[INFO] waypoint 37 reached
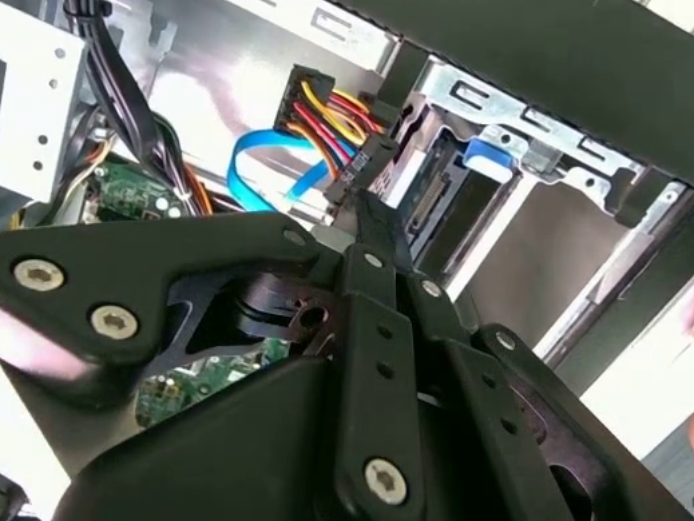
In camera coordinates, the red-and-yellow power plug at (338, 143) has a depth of 18 cm.
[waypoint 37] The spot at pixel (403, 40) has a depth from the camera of 15 cm.
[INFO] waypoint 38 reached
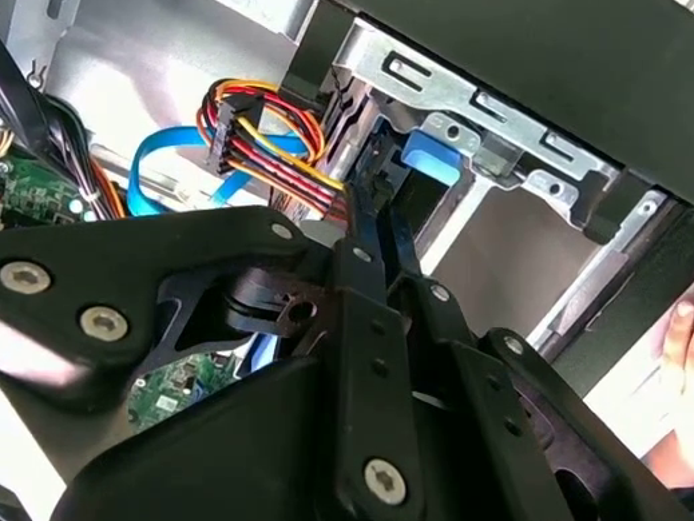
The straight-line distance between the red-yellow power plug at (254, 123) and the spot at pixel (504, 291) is 14 cm.
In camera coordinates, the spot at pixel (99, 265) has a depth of 8 cm.
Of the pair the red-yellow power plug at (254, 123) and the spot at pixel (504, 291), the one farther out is the spot at pixel (504, 291).
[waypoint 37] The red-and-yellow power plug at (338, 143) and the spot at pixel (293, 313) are 8 cm apart.
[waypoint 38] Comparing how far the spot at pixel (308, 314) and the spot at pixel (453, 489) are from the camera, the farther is the spot at pixel (308, 314).
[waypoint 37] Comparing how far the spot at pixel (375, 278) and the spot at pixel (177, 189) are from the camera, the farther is the spot at pixel (177, 189).
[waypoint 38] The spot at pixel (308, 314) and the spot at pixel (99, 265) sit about 5 cm from each other.
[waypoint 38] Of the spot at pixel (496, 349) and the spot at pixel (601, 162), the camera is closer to the spot at pixel (496, 349).
